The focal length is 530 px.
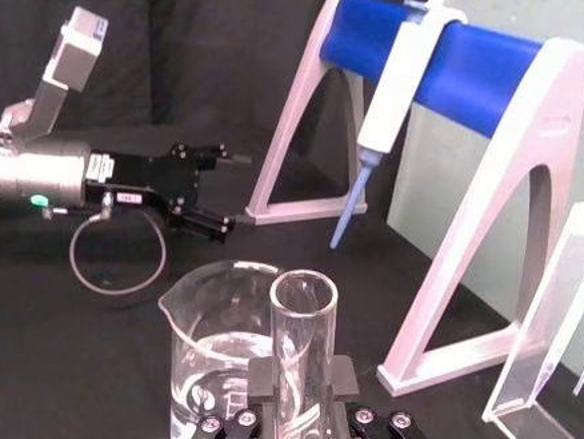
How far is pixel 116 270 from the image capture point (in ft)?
1.691

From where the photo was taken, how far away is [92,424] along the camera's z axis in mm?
363

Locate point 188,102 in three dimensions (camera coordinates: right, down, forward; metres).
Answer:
(-0.183, -0.207, 0.912)

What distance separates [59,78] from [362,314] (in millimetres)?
345

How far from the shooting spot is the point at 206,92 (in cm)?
91.7

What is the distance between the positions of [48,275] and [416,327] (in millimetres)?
342

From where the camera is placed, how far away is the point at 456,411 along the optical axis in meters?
0.424

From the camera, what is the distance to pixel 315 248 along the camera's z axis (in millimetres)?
614

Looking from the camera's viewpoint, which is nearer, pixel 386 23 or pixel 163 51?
pixel 386 23

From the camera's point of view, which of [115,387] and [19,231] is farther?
[19,231]

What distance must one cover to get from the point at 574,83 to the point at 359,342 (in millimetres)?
274

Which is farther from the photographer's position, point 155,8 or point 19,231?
point 155,8

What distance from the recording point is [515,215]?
0.866m

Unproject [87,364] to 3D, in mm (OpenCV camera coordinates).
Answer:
(-162, 115, 407)

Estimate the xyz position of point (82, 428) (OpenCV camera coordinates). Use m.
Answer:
(-0.146, 0.146, 0.358)

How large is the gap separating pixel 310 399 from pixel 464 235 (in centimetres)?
26.3

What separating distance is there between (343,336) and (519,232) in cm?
49.8

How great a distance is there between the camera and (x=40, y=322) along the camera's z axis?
0.439 metres

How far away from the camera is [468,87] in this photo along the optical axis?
0.393 m

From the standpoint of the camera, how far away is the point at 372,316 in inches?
20.53

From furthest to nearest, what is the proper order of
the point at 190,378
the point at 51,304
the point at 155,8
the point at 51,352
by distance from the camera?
1. the point at 155,8
2. the point at 51,304
3. the point at 51,352
4. the point at 190,378

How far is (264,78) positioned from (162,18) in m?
0.210

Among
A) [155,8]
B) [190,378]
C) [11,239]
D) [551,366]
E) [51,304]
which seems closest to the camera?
[190,378]
